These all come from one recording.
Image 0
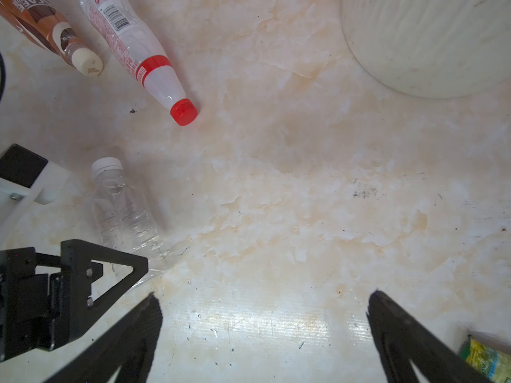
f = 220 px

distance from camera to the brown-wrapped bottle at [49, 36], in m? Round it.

It's about 0.29 m away.

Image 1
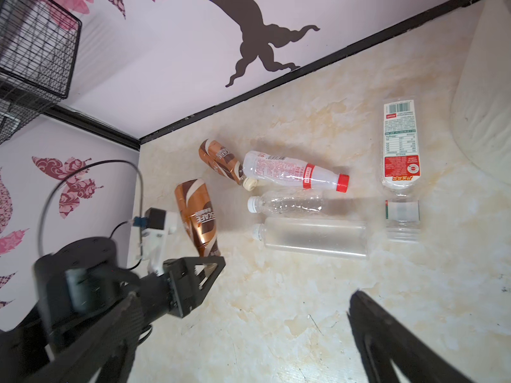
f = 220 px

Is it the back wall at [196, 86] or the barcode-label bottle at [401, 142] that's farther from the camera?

The back wall is the farther one.

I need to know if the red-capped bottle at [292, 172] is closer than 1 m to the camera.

Yes

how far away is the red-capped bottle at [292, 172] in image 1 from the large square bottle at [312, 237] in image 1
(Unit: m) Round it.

Approximately 0.11 m.

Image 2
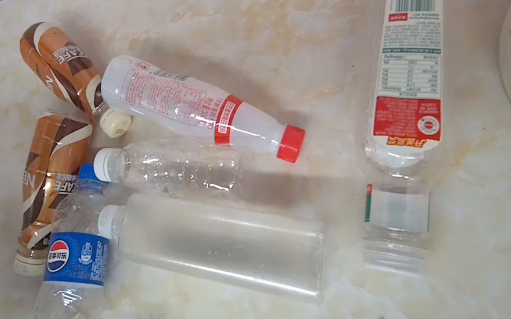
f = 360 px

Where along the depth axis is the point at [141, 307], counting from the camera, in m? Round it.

0.34 m.

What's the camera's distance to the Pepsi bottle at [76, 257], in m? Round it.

Looks like 0.31 m.

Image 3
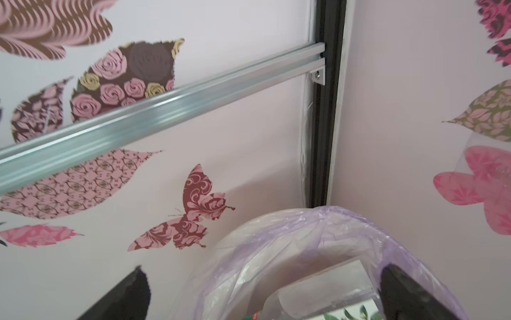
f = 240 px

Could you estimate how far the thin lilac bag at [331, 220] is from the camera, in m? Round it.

0.29 m.

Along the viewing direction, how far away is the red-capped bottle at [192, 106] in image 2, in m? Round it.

Depth: 0.32 m.

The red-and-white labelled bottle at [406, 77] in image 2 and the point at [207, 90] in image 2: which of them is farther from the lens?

The point at [207, 90] in image 2 is deeper.

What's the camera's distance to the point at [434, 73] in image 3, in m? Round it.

Maybe 0.25 m.

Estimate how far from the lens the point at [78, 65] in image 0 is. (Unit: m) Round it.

Maybe 0.30 m.

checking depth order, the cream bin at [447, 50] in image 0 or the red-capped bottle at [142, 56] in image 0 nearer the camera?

The cream bin.

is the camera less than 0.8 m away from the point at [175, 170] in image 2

Yes

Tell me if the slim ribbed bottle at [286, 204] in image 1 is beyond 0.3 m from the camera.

Yes

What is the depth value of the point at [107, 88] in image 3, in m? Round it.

It's 0.26 m away.

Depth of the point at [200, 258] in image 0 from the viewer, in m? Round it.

I'd say 0.28 m.

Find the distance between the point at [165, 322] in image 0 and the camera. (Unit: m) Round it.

The depth is 0.28 m.

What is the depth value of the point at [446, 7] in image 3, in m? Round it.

Looks like 0.22 m.

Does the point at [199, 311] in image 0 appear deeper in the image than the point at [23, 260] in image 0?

Yes

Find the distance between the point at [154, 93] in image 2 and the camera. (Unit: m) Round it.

The point at [154, 93] in image 2 sits about 0.33 m away.

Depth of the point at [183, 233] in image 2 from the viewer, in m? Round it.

0.30 m.

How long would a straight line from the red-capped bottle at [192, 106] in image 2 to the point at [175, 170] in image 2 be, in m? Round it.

The distance is about 0.06 m.

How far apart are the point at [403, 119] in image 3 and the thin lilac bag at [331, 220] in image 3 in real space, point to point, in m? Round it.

They're about 0.16 m apart.

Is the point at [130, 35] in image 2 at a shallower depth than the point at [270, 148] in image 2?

No

